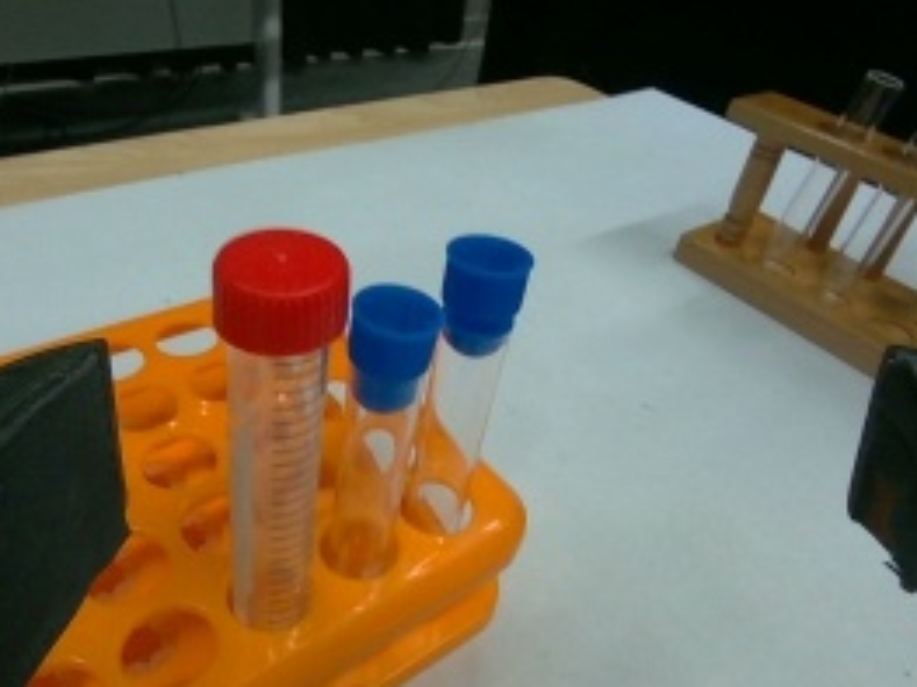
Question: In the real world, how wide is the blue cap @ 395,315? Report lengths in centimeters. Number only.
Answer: 1.4

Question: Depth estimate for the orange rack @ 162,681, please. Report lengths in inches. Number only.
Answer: 5.7

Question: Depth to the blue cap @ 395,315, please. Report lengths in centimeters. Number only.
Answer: 13.1

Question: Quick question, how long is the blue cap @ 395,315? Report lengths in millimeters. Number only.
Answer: 22

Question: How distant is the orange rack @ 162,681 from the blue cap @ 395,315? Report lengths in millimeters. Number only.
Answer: 85

